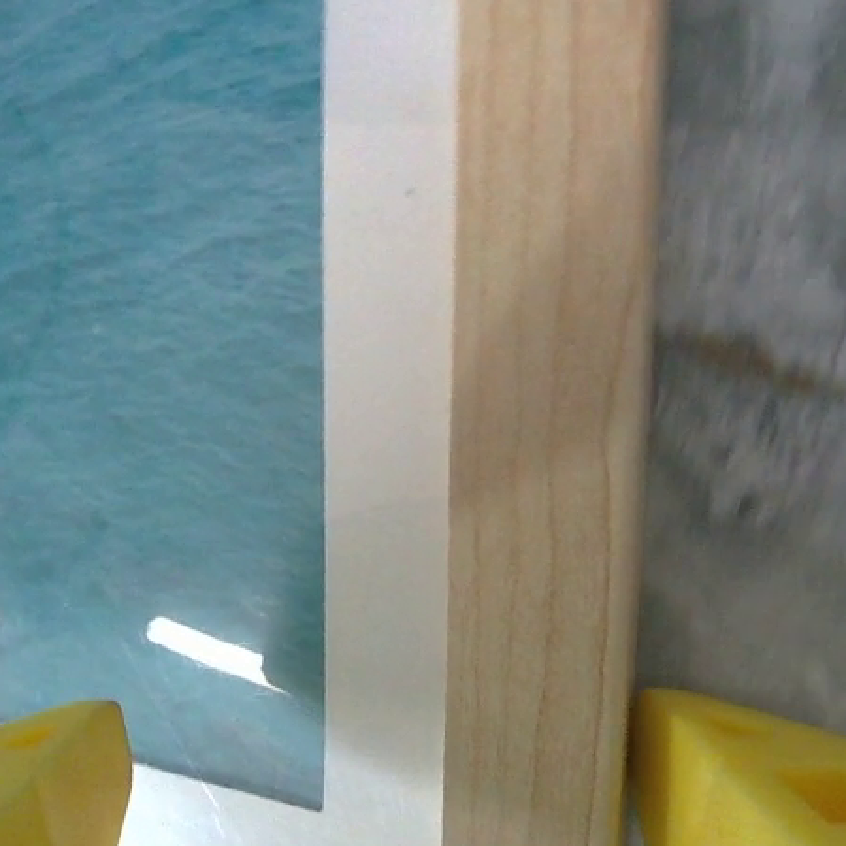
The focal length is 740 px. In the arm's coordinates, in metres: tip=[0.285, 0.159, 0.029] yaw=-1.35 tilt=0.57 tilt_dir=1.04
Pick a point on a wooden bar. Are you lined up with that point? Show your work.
Wooden bar: at (560, 89)
Spot straight below the gripper: (421, 687)
Error right in the image ~ 0.023 m
Error up in the image ~ 0.075 m
Image right, in the arm's axes = (cos(yaw), sin(yaw)) = (cos(-1.35), sin(-1.35)) = (0.219, -0.976)
Image up, in the arm's axes = (-sin(yaw), cos(yaw)) = (0.976, 0.219)
Move = error right * image right + error up * image up = 0.023 * (0.219, -0.976) + 0.075 * (0.976, 0.219) = (0.078, -0.006) m
New position = tip + move = (0.285, 0.159) + (0.078, -0.006) = (0.363, 0.153) m
Length of the move = sqrt(0.078**2 + (-0.006)**2) = 0.078 m
Lined up (within 0.02 m)? 0.078 >= 0.02, so no
